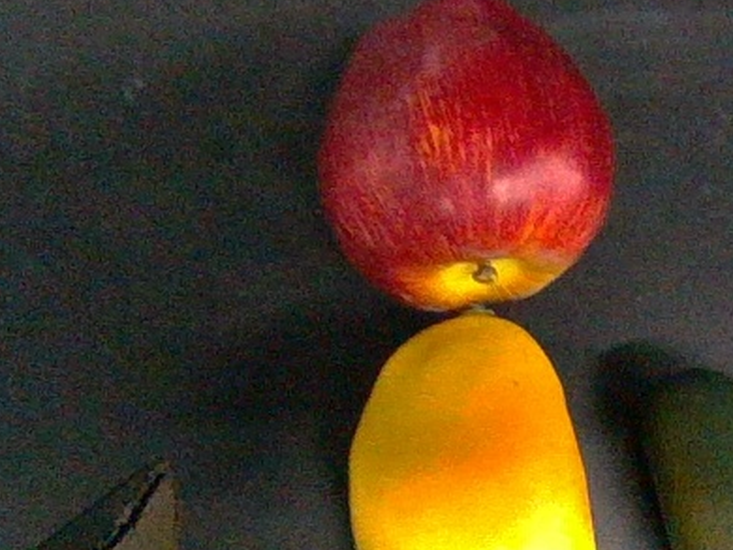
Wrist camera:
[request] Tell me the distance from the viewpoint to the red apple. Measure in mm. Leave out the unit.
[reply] 169
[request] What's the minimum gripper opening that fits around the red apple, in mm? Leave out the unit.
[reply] 73
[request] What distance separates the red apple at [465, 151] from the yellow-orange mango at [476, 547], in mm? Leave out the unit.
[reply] 88
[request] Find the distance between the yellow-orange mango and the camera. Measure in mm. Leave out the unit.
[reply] 165
